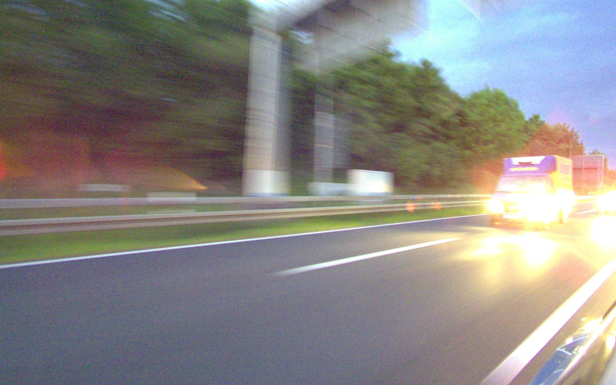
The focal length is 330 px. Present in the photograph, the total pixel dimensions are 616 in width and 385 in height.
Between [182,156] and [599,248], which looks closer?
[599,248]

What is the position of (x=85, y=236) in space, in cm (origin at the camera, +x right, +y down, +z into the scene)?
(-640, 122, 937)

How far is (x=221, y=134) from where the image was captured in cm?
1585

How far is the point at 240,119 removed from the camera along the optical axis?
1541 centimetres

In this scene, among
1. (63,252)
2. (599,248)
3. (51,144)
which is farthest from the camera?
(51,144)

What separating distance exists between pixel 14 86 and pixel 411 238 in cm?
1354

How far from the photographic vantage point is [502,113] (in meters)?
32.2

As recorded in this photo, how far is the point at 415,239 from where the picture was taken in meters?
9.80

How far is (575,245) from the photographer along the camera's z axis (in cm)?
888

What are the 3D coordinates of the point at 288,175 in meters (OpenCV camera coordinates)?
(-1.16, -0.95, 18.93)

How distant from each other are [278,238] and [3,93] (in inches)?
375

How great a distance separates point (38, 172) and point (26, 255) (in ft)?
20.6

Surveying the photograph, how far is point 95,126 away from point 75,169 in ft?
5.81

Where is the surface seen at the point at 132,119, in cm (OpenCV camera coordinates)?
(-824, -328, 1521)

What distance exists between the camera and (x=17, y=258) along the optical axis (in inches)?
259

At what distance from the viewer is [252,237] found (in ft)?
32.3

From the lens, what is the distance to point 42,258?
6.78 meters

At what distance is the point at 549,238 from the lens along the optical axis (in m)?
10.1

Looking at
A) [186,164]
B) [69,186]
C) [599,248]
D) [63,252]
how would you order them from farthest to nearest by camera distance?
[186,164] → [69,186] → [599,248] → [63,252]

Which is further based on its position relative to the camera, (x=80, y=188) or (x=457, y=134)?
(x=457, y=134)

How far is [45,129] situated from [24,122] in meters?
2.84

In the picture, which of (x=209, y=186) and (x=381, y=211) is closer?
(x=209, y=186)

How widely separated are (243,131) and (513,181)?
12.6 meters
